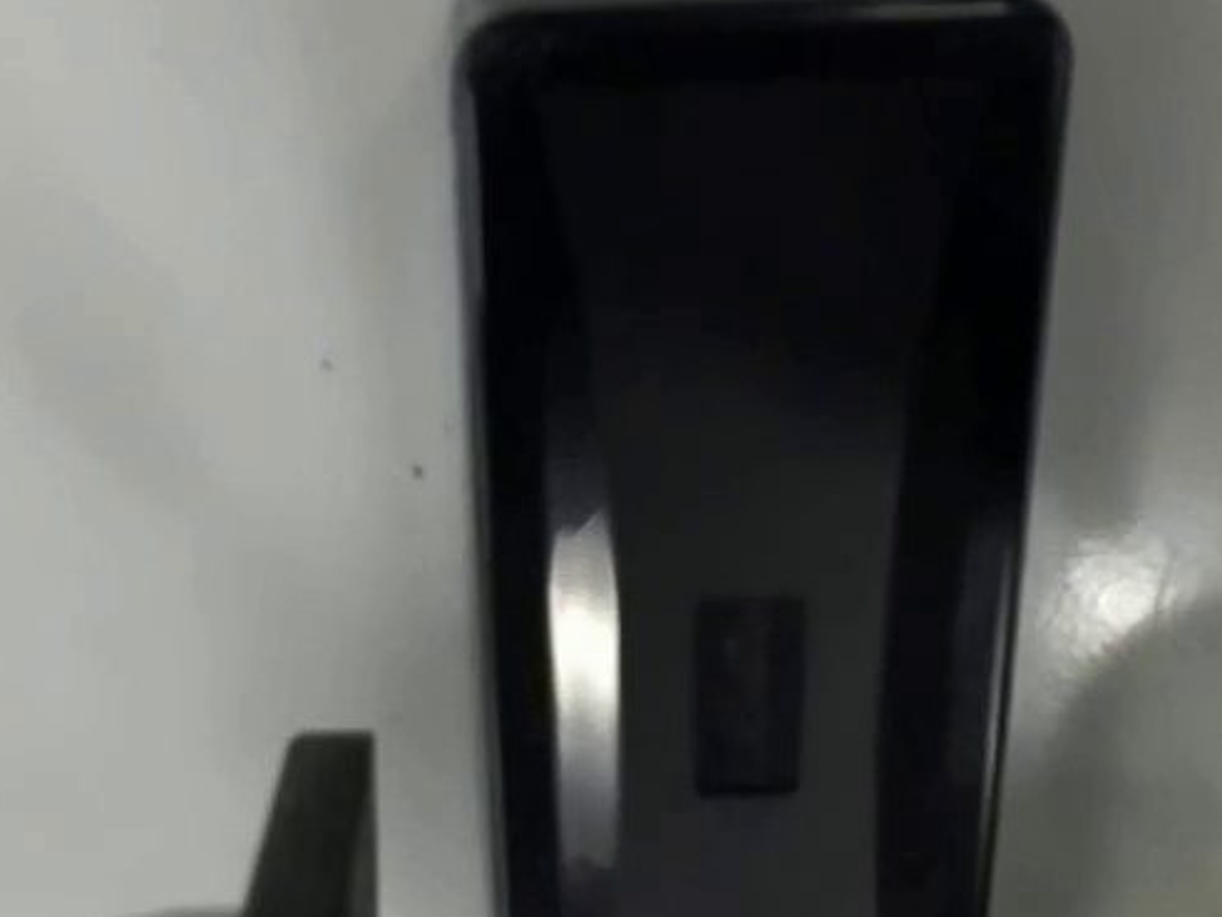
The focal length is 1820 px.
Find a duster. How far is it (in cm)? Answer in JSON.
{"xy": [751, 518], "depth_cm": 15.8}
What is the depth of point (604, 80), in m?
0.140
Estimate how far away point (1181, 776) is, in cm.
20.1
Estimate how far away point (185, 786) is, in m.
0.200
